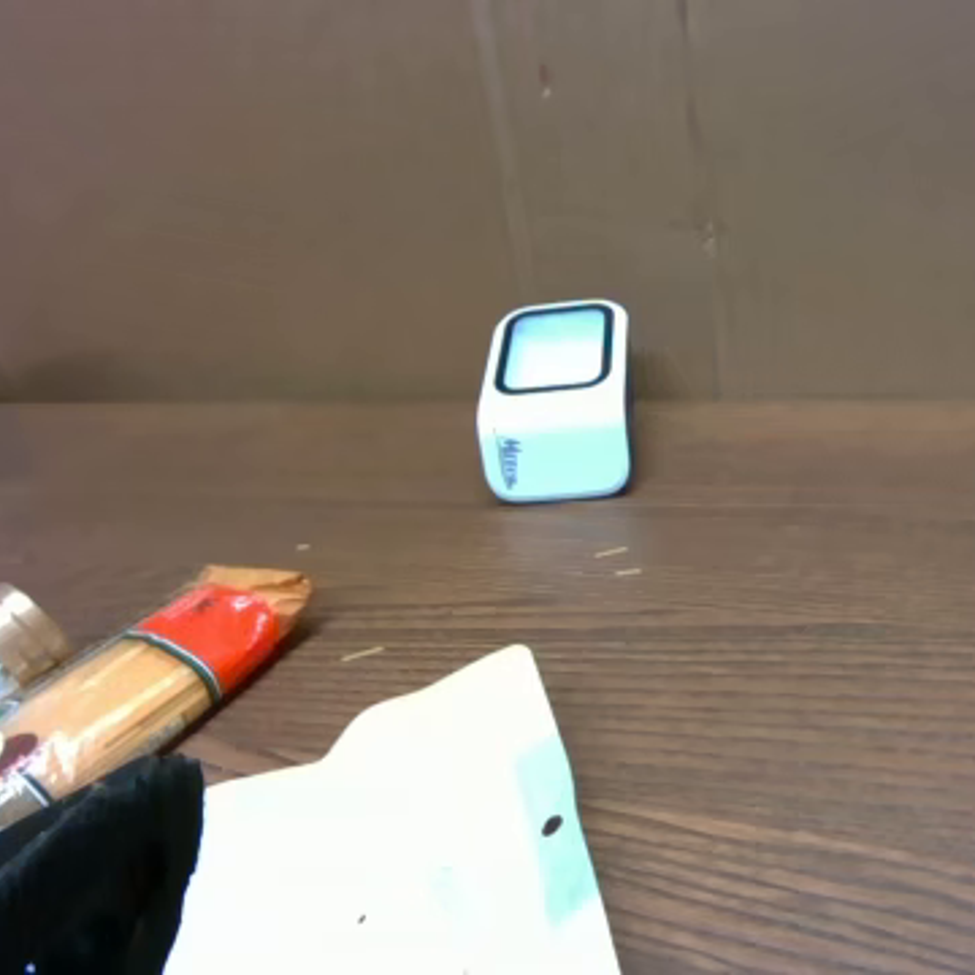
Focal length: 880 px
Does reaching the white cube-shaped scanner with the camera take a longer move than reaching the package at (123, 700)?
yes

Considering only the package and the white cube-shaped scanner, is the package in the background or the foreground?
the foreground

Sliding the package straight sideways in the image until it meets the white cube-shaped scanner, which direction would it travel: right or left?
right

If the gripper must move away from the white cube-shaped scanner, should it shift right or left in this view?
right

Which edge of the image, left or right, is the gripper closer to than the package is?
right

